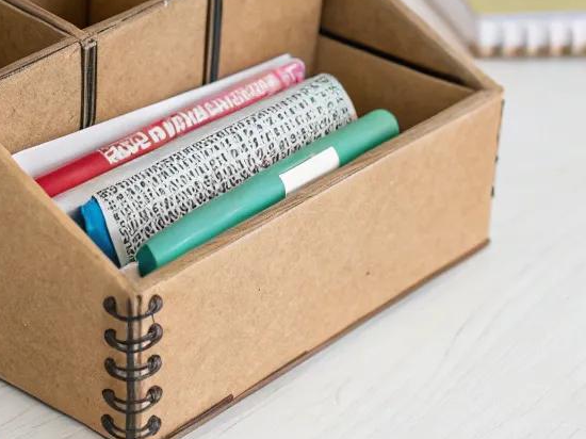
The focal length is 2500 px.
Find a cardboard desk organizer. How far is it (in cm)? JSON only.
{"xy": [15, 47], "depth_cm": 100.0}
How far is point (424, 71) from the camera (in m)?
1.04
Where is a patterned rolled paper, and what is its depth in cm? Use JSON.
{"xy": [213, 165], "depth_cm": 97.4}
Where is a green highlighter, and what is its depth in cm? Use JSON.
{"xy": [265, 190], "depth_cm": 95.3}
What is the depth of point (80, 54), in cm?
97.5
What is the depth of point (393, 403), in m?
0.95
